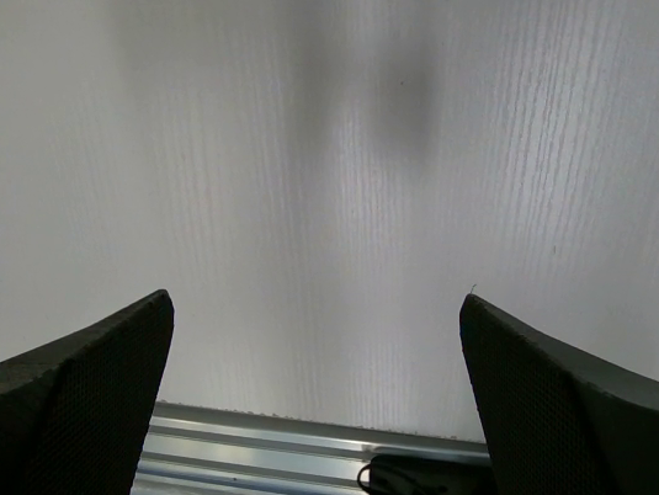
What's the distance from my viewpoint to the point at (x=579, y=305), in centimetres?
Around 25.8 cm.
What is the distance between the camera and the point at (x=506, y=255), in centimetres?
Around 25.3 cm.
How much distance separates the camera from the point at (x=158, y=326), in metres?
Around 0.137 m.
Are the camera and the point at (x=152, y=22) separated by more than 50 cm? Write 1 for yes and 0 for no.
0
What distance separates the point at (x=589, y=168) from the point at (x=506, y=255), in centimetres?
Around 5.7 cm.
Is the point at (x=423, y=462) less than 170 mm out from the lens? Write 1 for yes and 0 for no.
0
